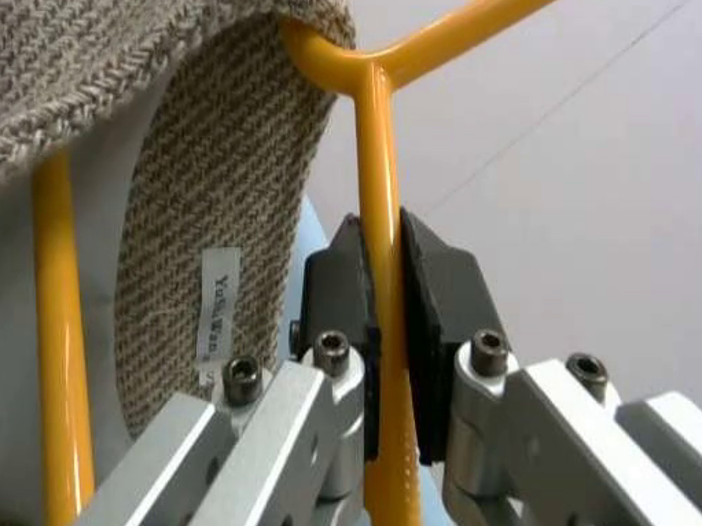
Q: Compute the depth of the small white label at (221, 297) in camera coordinates. Use mm. Tell me briefly.
A: Close to 159mm.
